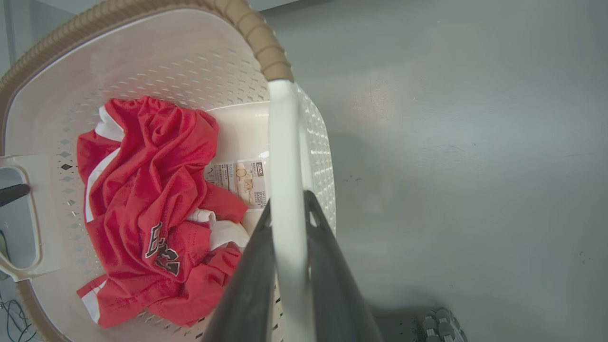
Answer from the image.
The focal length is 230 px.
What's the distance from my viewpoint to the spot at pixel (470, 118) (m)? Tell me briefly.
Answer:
Roughly 0.354 m.
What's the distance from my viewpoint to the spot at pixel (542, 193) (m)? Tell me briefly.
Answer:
Roughly 0.327 m.
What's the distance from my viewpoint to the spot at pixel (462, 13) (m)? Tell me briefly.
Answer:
Roughly 0.336 m.
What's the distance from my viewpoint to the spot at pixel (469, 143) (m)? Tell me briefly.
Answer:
Roughly 0.360 m.
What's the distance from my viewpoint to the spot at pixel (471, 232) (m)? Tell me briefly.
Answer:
Roughly 0.369 m.
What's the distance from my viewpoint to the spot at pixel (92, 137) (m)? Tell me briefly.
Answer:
Roughly 0.219 m.
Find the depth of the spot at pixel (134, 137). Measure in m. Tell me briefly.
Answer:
0.203 m or so.
